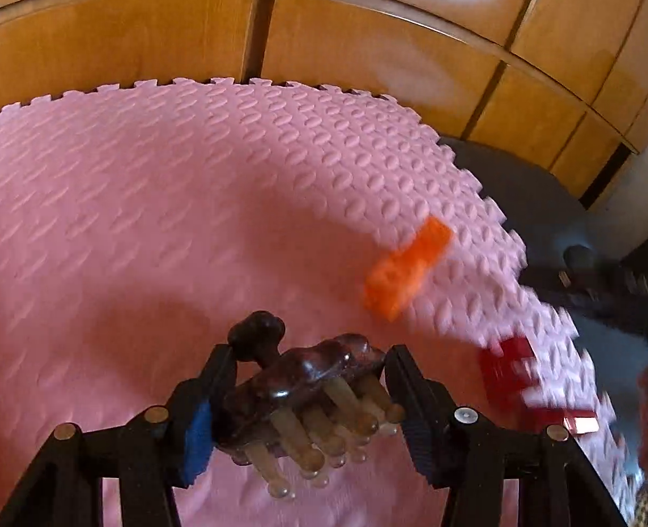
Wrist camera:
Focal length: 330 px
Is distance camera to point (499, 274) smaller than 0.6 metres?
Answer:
Yes.
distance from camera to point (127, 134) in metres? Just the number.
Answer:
0.227
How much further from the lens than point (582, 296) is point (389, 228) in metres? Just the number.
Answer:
0.093
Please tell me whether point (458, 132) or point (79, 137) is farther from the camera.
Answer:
point (458, 132)
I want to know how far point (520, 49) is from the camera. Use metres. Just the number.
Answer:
0.388
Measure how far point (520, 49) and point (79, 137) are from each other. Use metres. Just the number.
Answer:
0.625
